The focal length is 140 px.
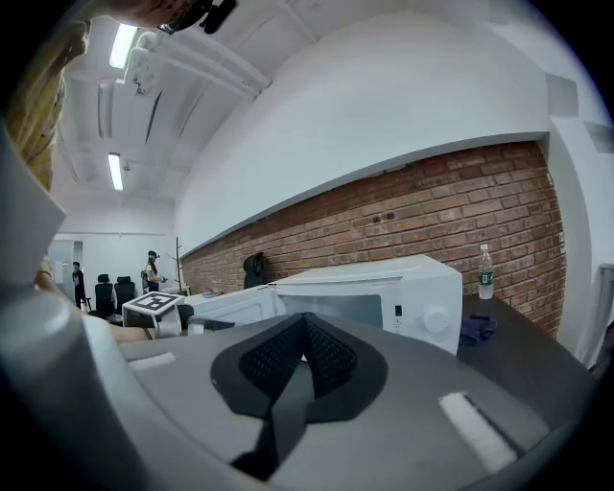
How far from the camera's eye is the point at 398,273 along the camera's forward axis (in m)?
0.251

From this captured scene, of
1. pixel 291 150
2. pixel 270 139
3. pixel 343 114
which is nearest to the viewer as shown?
pixel 343 114

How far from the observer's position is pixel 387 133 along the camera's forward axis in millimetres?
534

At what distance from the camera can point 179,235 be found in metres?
2.676

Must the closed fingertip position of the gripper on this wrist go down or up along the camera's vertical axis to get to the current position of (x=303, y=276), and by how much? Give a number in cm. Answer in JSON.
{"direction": "down", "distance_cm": 5.2}

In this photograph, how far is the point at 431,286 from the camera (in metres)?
0.186

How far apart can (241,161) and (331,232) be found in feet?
3.549

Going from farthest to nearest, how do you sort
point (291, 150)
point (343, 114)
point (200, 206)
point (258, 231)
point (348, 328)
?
point (200, 206), point (258, 231), point (291, 150), point (343, 114), point (348, 328)

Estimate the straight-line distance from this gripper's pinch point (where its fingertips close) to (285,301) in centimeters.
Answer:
37.7

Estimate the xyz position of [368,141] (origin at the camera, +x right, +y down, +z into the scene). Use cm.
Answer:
(29.5, -48.9, 58.4)

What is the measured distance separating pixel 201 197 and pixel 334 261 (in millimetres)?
2076

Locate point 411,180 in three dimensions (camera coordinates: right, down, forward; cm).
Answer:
(51.7, -31.0, 60.1)

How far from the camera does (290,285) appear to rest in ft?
1.234

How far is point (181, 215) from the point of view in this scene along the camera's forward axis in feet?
8.472

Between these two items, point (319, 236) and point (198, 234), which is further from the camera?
point (198, 234)

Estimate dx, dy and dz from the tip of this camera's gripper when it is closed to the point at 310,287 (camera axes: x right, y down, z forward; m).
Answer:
(0.014, 0.055, 0.235)

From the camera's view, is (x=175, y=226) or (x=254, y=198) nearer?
(x=254, y=198)

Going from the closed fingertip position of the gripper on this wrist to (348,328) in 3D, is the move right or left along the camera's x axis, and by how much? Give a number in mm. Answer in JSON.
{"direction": "right", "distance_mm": 33}

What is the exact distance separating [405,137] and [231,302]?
0.892 metres

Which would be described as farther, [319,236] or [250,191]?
[250,191]

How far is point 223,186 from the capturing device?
1.370 metres

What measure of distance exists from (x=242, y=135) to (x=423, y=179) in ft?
5.218

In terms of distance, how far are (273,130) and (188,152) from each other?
2.336 m

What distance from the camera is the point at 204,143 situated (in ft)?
6.188

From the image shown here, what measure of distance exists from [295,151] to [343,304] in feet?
2.943

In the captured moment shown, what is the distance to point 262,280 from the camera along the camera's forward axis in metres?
0.998

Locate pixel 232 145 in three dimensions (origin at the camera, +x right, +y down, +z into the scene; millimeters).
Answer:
(-819, -1067, 1304)
